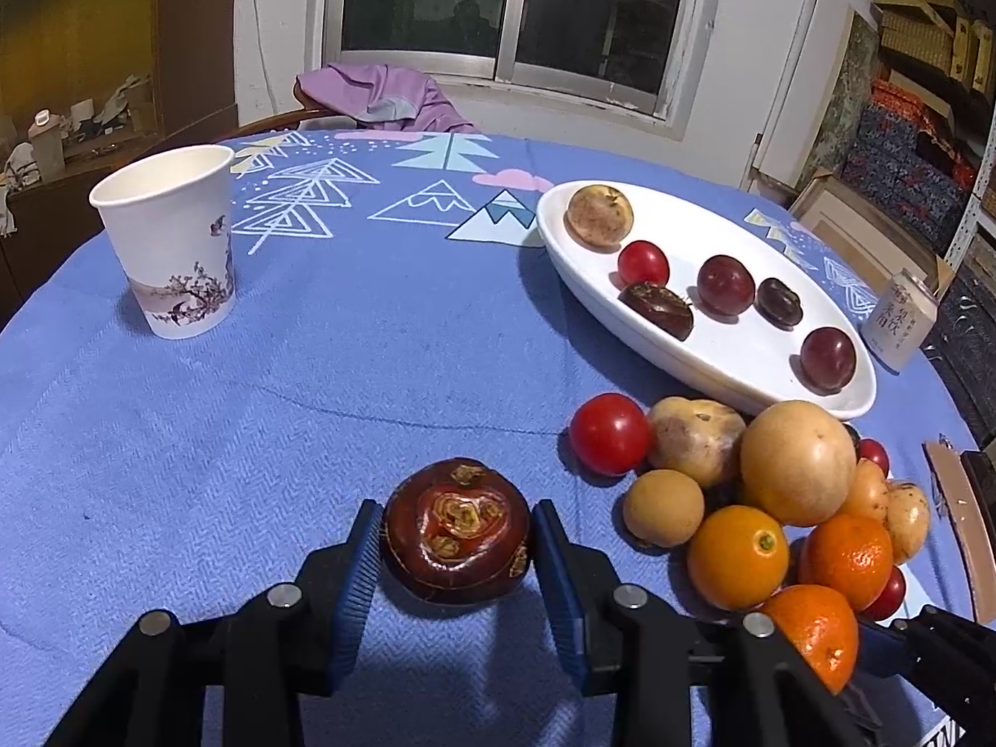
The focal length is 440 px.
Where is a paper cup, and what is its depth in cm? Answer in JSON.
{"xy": [165, 210], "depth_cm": 14.0}
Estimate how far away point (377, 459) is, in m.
0.16
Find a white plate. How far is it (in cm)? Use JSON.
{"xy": [743, 363], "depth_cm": 21.6}
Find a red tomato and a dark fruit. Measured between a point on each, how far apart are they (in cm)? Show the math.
Red tomato: at (608, 427), depth: about 14.9 cm
Dark fruit: at (723, 281), depth: about 22.8 cm
Gap across the image: about 13.8 cm
Depth gap = 22.8 - 14.9 = 7.9 cm
Distance = sqrt(gap across the image^2 + depth gap^2) = sqrt(13.8^2 + 7.9^2) = 15.9 cm
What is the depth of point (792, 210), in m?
1.09
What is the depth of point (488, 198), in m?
0.34
